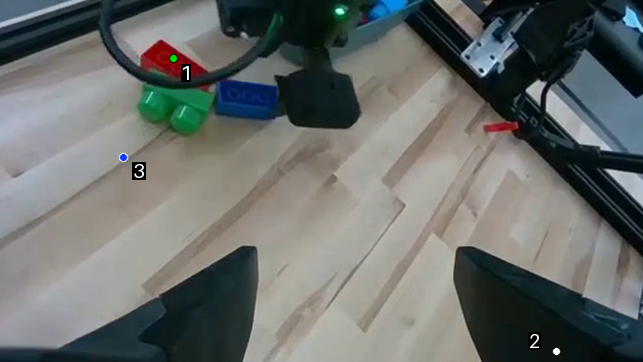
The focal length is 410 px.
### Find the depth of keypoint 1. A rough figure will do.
41cm

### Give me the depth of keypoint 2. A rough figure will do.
7cm

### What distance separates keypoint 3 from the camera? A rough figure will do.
37cm

